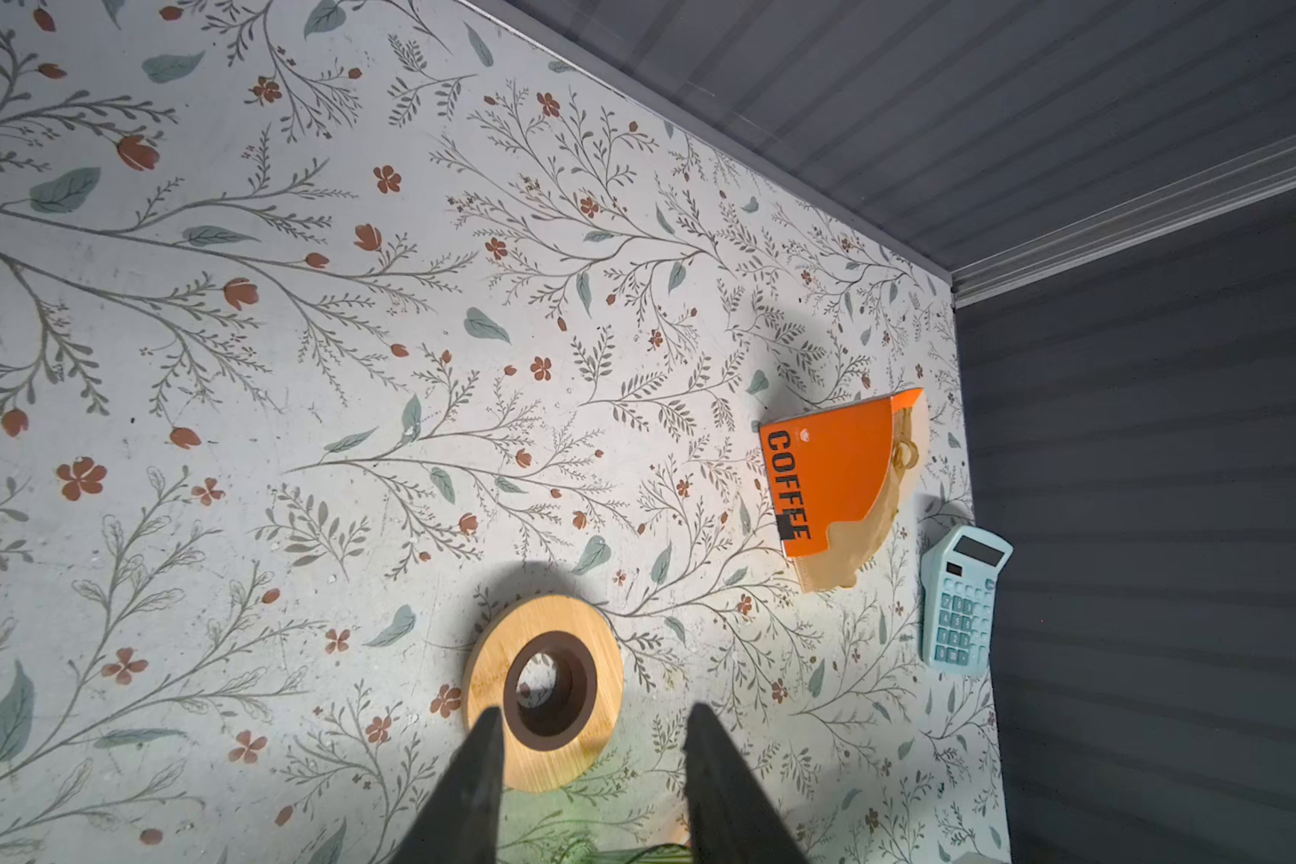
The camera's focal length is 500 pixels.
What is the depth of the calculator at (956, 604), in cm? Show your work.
Actual size ≈ 14.7 cm
Edge pixels: (943, 670), (973, 526)
Size in the image = √((973 − 943)² + (670 − 526)²) = 147 px
Depth = focal length × actual size / size in the image = 500 × 14.7 / 147 = 50.0 cm
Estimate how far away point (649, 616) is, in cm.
36.5
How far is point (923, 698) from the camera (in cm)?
52.1
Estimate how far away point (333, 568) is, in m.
0.266
